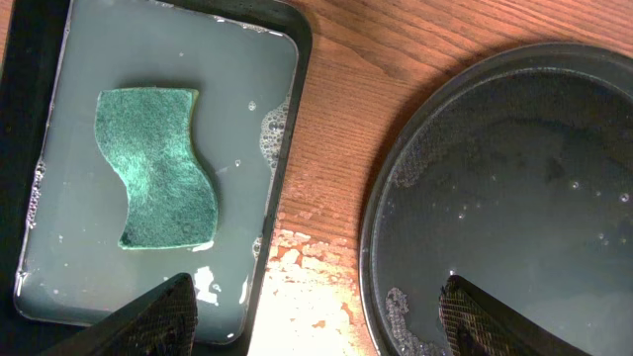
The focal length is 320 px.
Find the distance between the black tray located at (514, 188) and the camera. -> 28.8cm
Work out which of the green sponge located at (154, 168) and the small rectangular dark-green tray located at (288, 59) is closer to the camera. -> the green sponge
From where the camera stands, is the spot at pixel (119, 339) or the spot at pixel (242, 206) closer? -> the spot at pixel (119, 339)
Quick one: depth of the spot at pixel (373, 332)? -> 27.2cm
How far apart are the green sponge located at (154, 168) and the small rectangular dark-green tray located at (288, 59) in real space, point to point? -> 13.1cm
